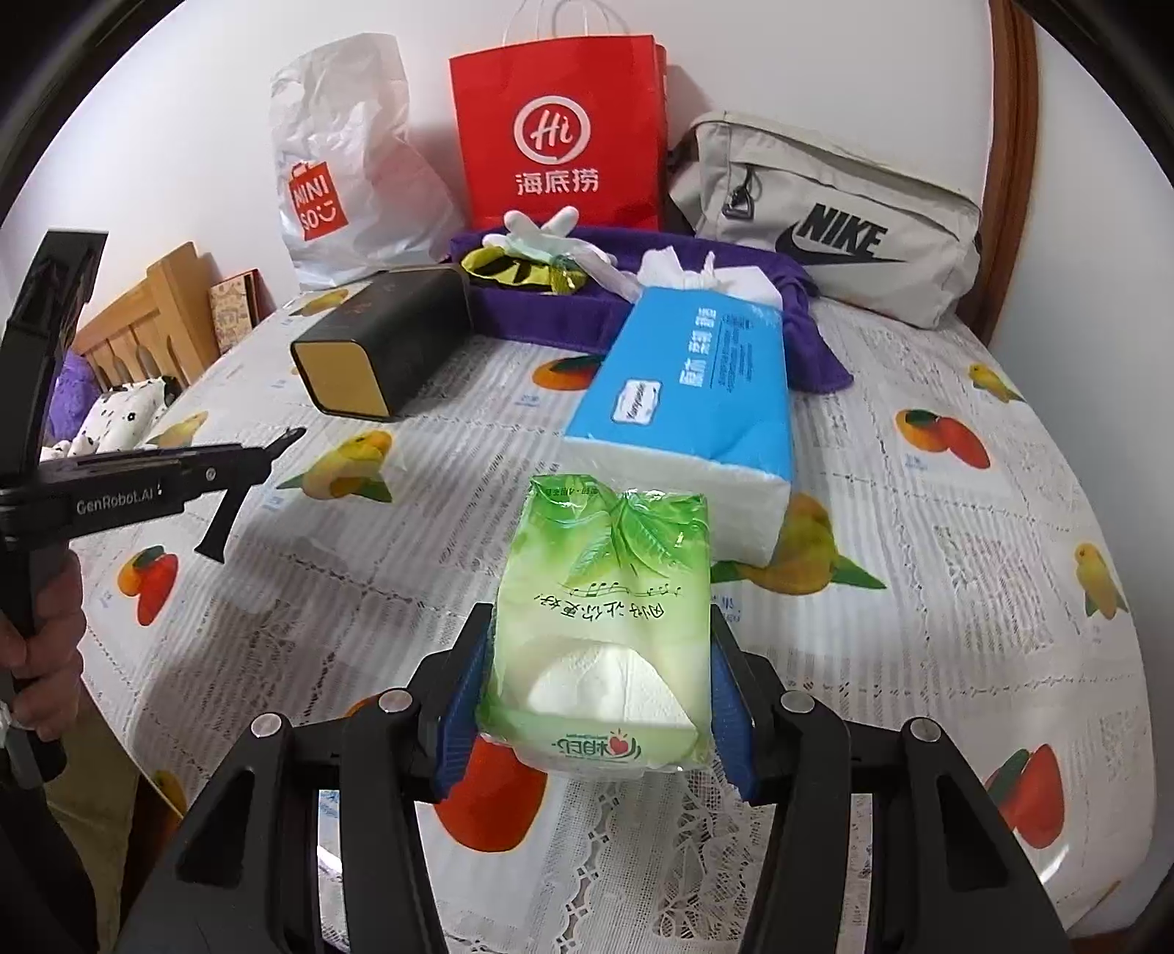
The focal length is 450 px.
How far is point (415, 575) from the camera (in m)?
0.187
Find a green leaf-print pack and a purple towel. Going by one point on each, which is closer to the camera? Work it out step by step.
Green leaf-print pack: at (605, 581), depth ≈ 10.7 cm
Purple towel: at (585, 319), depth ≈ 29.7 cm
Compare the depths: 10.7 < 29.7
Closer to the camera: green leaf-print pack
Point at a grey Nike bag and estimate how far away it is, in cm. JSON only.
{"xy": [882, 240], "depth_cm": 33.0}
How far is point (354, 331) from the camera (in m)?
0.230
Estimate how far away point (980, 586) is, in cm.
16.6
